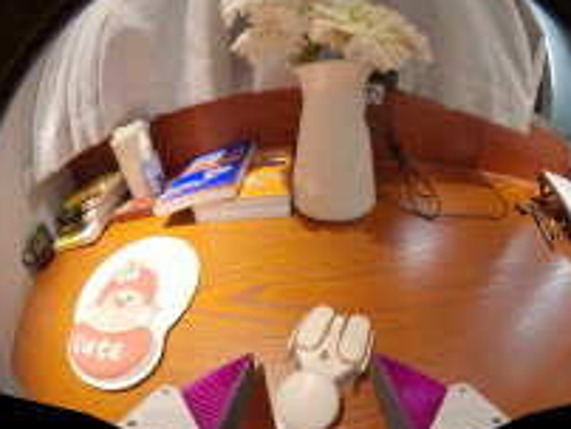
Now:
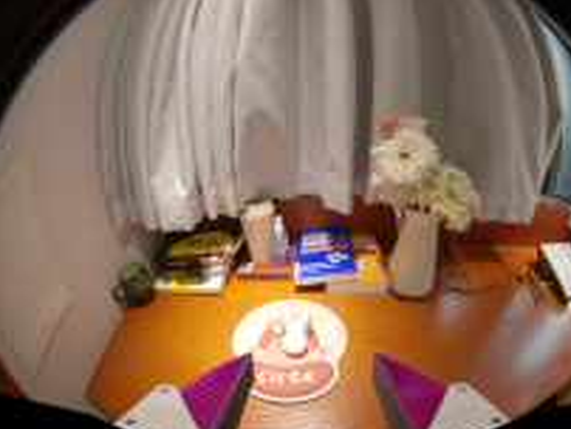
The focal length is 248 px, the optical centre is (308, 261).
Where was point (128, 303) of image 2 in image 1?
[37, 268]
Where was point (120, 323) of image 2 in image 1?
[30, 290]
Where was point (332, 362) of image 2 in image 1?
[159, 327]
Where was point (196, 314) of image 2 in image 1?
[70, 269]
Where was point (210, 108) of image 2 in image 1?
[83, 47]
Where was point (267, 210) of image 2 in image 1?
[133, 128]
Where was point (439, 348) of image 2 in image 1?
[376, 314]
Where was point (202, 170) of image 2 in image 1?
[69, 105]
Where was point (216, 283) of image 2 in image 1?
[90, 230]
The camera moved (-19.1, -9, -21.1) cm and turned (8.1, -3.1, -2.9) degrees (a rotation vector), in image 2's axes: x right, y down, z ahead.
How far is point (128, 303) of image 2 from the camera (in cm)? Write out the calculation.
Match in image 1: (37, 268)
Lens distortion: too large to triangulate
Estimated depth ≈ 55.1 cm
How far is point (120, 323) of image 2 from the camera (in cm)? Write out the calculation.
Match in image 1: (30, 290)
Lens distortion: too large to triangulate
Estimated depth ≈ 50.2 cm
